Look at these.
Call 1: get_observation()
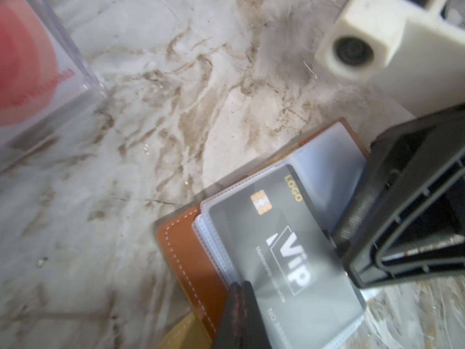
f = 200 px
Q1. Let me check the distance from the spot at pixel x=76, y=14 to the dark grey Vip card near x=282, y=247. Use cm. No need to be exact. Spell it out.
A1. seventeen centimetres

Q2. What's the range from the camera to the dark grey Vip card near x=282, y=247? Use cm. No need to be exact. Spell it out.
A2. ten centimetres

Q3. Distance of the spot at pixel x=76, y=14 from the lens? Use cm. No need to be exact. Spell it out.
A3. twelve centimetres

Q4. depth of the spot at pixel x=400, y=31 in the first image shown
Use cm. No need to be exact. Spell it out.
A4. nine centimetres

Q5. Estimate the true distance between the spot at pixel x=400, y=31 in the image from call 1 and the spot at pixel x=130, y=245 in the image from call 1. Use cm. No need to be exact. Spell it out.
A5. fifteen centimetres

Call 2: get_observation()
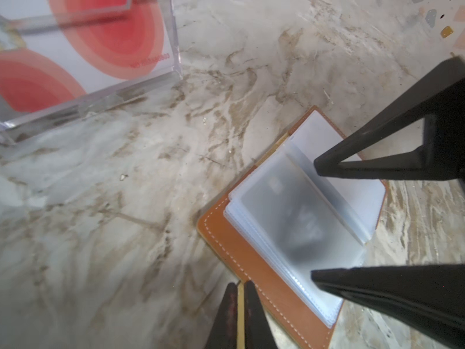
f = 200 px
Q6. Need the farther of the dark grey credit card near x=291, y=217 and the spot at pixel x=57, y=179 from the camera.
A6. the dark grey credit card near x=291, y=217

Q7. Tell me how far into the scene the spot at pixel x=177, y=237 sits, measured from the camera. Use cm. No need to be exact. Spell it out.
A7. eleven centimetres

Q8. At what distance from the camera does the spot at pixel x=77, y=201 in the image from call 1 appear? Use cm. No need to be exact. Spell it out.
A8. ten centimetres

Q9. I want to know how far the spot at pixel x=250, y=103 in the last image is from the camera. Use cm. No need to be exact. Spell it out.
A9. seventeen centimetres

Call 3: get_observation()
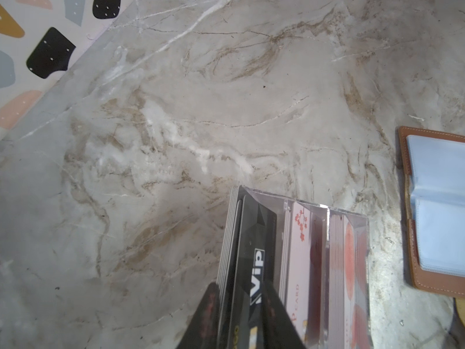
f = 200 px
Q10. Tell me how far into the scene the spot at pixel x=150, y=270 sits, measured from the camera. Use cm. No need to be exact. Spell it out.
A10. seventeen centimetres

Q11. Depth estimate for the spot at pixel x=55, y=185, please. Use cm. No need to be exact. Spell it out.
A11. twenty centimetres

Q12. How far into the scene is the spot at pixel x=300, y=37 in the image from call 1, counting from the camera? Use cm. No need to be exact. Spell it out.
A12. eighteen centimetres

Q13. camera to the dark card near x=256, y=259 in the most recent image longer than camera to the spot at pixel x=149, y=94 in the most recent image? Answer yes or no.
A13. no

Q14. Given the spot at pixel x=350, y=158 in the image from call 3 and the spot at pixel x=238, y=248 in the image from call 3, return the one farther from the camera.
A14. the spot at pixel x=350, y=158 in the image from call 3

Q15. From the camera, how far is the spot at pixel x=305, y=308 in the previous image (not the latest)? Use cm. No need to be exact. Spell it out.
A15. eleven centimetres

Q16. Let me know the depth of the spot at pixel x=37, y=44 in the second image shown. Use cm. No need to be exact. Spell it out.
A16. nine centimetres

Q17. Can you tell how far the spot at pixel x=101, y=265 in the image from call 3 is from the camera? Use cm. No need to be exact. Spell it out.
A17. eighteen centimetres

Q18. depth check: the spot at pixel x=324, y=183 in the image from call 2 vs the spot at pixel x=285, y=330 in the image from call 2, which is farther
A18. the spot at pixel x=324, y=183 in the image from call 2

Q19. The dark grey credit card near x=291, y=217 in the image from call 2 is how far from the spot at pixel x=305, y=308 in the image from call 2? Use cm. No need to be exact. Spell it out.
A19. five centimetres

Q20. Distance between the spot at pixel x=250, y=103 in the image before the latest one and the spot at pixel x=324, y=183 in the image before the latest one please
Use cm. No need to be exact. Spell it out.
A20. eight centimetres

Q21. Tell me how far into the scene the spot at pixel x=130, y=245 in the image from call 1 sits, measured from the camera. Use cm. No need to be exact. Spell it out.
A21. ten centimetres

